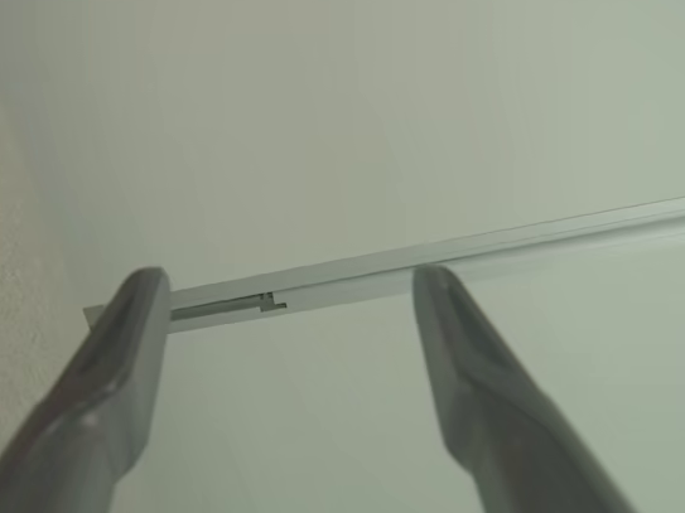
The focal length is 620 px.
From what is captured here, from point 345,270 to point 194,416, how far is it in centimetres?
31.2

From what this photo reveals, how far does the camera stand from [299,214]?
765mm

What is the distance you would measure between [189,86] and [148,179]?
122 millimetres

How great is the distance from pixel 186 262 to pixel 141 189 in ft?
0.357

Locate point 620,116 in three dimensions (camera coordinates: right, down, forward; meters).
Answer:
(0.335, -0.169, 0.763)

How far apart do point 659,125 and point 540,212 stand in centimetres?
17.4

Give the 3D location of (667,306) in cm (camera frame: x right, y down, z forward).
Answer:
(46.2, 7.2, 90.6)

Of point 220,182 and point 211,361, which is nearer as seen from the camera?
point 220,182

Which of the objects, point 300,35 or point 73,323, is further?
point 300,35

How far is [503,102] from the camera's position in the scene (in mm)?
736

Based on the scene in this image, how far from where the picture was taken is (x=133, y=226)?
738 mm

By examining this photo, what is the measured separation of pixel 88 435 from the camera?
0.075m

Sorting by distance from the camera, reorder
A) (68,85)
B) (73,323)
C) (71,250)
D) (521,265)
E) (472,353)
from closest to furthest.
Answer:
(472,353), (73,323), (68,85), (71,250), (521,265)

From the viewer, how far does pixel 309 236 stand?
0.780m

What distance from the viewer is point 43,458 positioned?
0.070 m

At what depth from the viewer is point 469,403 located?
0.266 ft

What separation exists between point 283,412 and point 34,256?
1.898 feet

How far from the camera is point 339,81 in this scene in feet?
2.289

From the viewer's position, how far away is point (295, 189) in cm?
74.8

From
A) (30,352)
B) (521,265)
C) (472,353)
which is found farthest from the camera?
(521,265)

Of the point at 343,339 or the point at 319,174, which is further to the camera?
the point at 343,339

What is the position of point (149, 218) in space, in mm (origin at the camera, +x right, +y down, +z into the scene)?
(-233, -45, 737)

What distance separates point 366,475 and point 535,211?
0.482m
